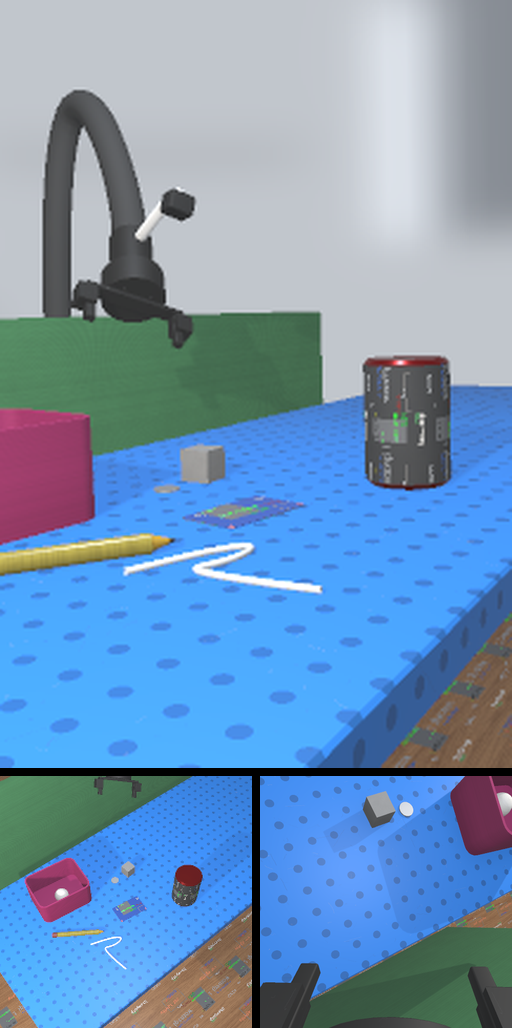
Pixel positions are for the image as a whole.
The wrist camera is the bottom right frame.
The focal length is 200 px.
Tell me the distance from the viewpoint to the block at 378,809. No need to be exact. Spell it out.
two hundred fifty-nine millimetres

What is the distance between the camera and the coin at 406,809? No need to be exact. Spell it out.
three hundred two millimetres

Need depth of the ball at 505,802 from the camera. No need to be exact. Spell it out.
three hundred ten millimetres

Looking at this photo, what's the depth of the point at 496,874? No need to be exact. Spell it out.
three hundred forty millimetres

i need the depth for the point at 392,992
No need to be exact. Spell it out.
six hundred forty-four millimetres

